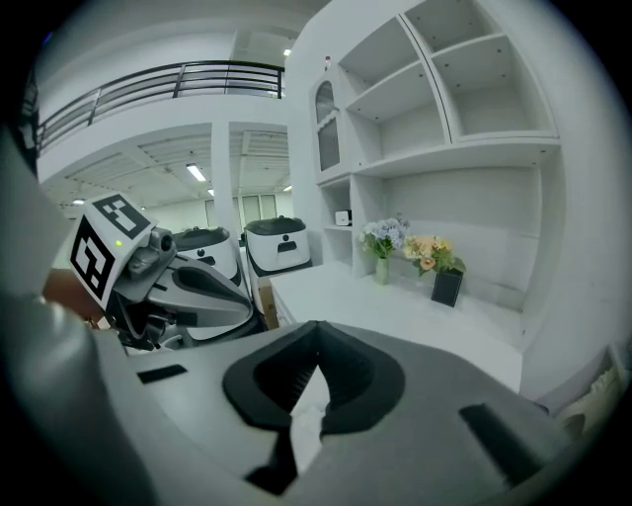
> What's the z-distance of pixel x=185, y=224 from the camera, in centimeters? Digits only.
402.8
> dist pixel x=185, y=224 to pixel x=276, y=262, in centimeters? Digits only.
510.9
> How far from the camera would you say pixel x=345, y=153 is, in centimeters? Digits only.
60.9
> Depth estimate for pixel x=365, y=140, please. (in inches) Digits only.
24.6
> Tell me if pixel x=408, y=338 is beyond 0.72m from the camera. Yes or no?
No.
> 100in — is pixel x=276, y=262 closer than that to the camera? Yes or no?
Yes.
